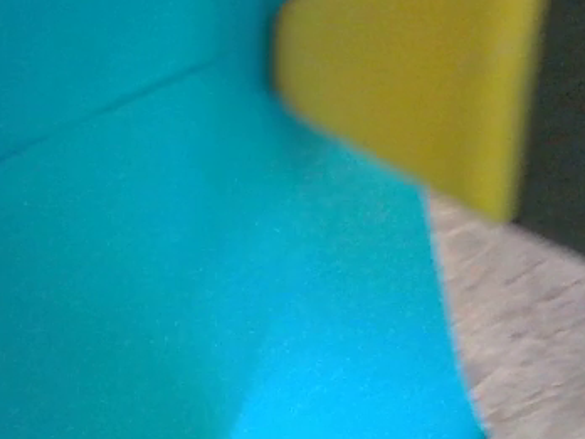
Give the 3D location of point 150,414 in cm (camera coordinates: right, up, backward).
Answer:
(-2.1, -2.9, -9.7)

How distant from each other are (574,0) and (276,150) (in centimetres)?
4.8

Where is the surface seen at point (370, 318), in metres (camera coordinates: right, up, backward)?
(0.015, -0.019, -0.123)

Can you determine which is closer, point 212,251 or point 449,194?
point 449,194

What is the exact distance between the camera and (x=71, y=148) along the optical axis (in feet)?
0.27

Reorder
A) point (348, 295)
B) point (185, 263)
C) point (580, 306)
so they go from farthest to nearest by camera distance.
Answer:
point (580, 306) → point (348, 295) → point (185, 263)

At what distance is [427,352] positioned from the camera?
0.14m

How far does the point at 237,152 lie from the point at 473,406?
0.09 meters

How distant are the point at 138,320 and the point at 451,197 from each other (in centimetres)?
4.7

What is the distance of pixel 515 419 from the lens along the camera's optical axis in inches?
6.41

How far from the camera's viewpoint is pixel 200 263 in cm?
9.8

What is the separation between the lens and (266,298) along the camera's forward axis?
0.352 feet

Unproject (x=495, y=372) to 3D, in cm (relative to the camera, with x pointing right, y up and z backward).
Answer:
(4.7, -3.6, -15.3)

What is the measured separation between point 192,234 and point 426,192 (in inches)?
2.01

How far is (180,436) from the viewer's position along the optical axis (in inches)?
4.00

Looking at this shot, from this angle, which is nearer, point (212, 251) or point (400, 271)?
point (212, 251)

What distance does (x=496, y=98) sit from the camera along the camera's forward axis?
0.07 metres

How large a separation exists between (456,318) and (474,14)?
82mm

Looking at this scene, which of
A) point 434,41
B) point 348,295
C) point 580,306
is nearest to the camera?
point 434,41

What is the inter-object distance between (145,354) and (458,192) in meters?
0.05

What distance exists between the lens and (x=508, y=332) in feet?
0.50

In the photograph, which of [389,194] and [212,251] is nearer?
[212,251]

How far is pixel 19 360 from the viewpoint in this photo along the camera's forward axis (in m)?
0.08
